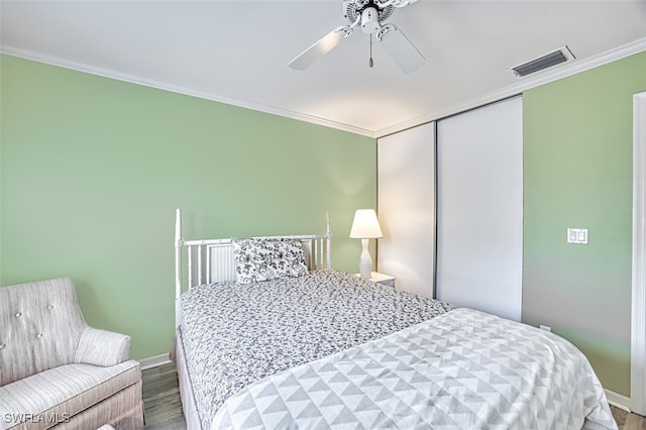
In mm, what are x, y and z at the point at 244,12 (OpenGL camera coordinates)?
(-451, 1166, -1650)

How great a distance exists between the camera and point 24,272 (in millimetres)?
2021

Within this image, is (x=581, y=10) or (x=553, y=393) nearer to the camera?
(x=553, y=393)

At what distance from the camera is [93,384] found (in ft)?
4.98

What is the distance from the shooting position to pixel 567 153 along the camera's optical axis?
2.24 meters

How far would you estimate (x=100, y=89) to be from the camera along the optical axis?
2273 mm

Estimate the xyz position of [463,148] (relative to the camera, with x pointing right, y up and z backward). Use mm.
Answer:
(1490, 699, -3029)

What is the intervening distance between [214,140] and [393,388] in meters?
2.58

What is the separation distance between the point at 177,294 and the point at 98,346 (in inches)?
26.4

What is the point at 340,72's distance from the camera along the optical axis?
2.30 meters

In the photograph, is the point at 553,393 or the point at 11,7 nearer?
the point at 553,393

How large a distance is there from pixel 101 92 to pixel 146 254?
1.35 meters

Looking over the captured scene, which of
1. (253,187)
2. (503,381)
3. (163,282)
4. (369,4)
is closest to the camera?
(503,381)

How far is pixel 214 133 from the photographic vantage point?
278cm

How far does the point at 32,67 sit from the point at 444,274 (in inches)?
159

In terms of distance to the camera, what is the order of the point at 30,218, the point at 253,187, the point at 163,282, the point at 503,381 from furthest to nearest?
the point at 253,187, the point at 163,282, the point at 30,218, the point at 503,381

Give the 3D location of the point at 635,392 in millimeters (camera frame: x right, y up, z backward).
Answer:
(2103, -1193, -1928)

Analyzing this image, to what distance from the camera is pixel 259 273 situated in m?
2.53

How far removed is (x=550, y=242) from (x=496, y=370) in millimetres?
1806

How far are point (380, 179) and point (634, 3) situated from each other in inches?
105

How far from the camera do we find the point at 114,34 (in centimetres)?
185

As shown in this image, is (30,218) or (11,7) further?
(30,218)

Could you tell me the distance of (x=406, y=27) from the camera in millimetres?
1781
